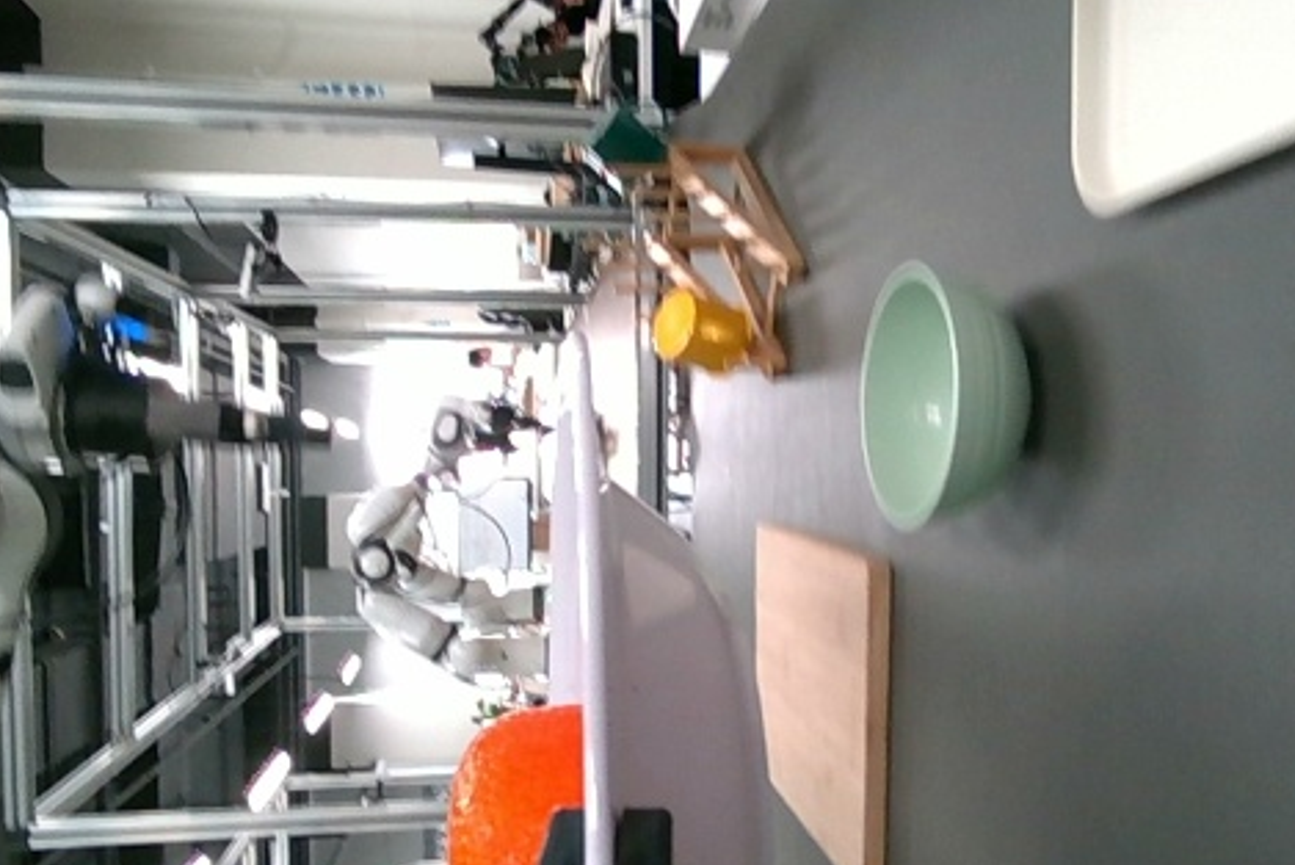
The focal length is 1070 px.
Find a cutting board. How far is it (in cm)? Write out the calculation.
Position in the image: (821, 590)
Edges: (824, 540), (824, 849)
Span in pixels = 849 - 540 = 309 px
True span ≈ 24.1 cm
Depth = focal length * true span / span in pixels = 1070 * 24.1 / 309 = 83.5 cm
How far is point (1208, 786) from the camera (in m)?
0.401
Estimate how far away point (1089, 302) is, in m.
0.481
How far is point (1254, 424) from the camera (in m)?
0.377
